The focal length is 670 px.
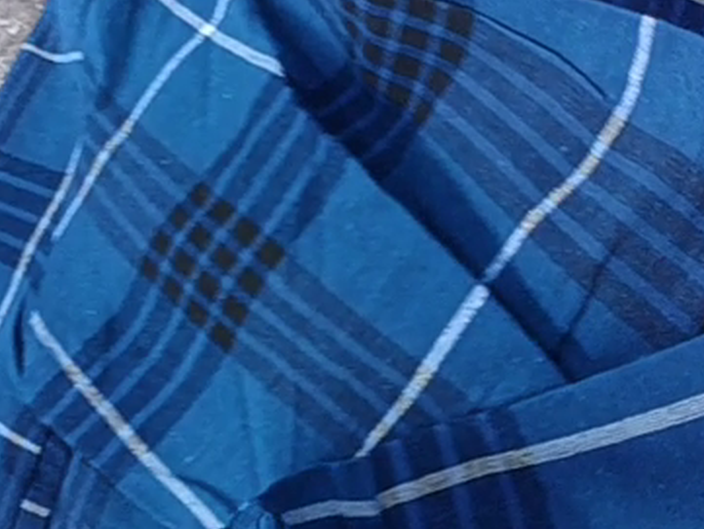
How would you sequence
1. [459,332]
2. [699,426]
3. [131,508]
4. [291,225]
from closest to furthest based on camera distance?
[699,426], [459,332], [291,225], [131,508]

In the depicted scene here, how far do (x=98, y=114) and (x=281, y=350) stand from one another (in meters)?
0.11

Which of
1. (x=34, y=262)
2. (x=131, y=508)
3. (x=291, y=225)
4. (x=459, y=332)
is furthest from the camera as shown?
(x=34, y=262)

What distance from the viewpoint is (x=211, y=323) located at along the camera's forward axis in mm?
171

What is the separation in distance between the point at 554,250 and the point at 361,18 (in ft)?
0.26

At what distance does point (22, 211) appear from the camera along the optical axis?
0.707 feet

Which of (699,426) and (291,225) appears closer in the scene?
(699,426)

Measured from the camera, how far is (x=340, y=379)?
0.501 feet

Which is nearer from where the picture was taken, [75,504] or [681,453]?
[681,453]

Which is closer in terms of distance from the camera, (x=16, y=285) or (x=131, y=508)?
(x=131, y=508)

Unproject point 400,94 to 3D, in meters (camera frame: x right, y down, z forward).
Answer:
(0.013, -0.043, 0.168)

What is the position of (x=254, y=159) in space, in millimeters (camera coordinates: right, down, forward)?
(-25, -27, 169)

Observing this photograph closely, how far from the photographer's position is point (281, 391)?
0.528ft

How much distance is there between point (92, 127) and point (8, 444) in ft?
0.35

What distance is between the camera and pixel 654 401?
104 mm

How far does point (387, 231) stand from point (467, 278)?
21 millimetres

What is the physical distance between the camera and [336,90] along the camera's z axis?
7.07 inches

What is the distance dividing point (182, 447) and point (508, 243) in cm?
9.9

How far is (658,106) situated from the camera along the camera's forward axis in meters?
0.12

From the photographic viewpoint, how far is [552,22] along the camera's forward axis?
14.1 centimetres

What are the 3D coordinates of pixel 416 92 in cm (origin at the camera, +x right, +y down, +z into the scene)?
(1.6, -4.3, 16.4)

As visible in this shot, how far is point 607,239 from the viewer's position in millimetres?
128

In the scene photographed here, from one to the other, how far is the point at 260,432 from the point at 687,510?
10.4cm
